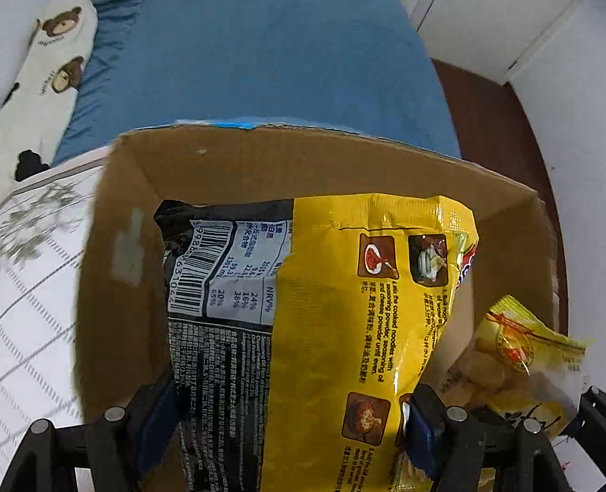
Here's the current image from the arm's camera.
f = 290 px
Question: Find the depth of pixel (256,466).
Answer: Its depth is about 77 mm.

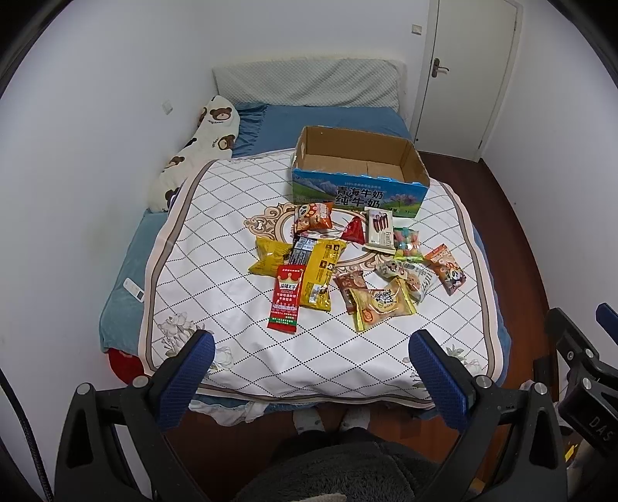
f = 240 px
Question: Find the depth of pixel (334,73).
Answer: Its depth is about 1543 mm.

